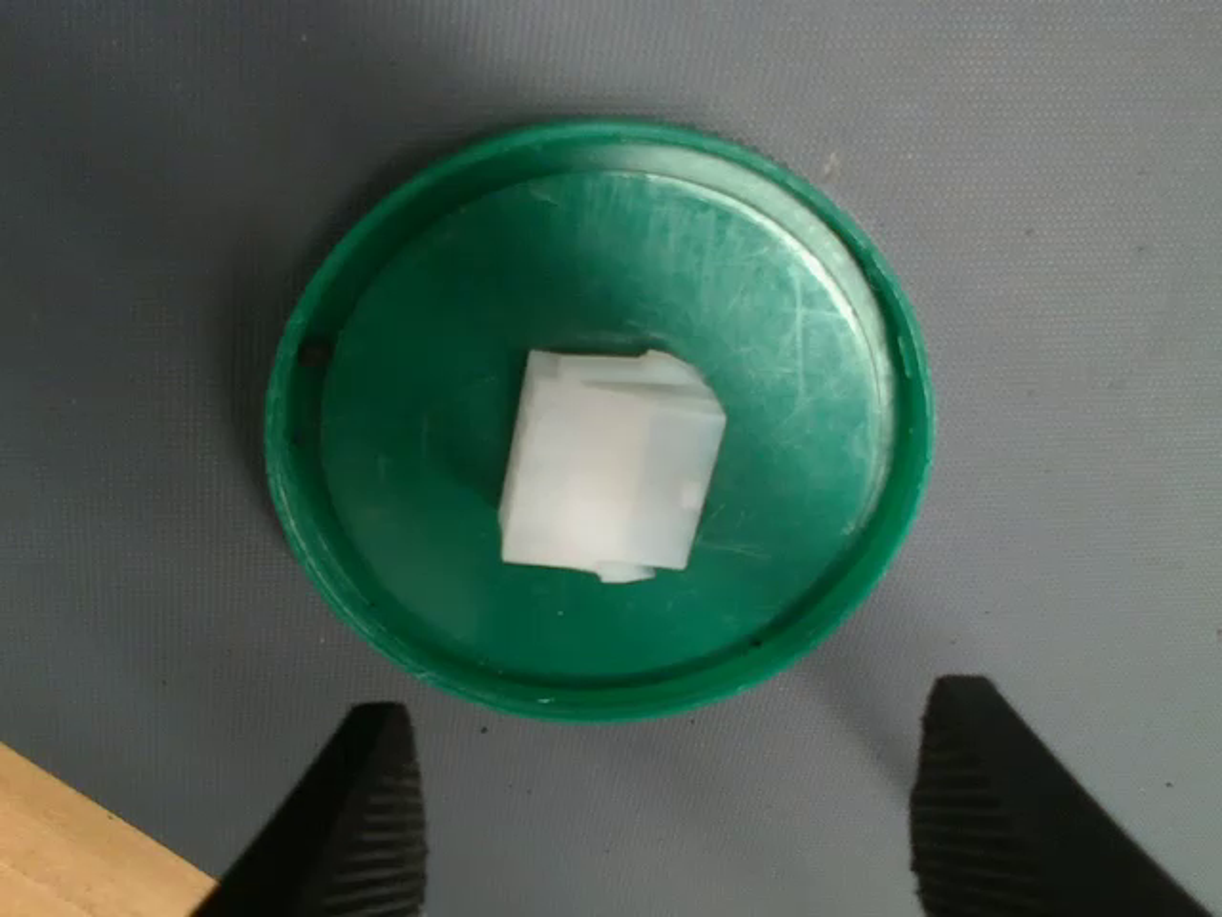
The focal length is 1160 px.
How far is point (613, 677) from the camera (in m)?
0.17
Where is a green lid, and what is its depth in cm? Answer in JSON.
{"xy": [382, 631], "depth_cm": 16.4}
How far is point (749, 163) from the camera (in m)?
0.14
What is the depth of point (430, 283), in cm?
14.4
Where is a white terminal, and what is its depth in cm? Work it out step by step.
Location: (611, 465)
Edge pixels: (592, 571), (632, 358)
Size in the image = sqrt((632 - 592)**2 + (571 - 358)**2) = 217 px
Physical size ~ 2.9 cm
Depth = focal length * physical size / size in the image = 1160 * 2.9 / 217 = 15.5 cm
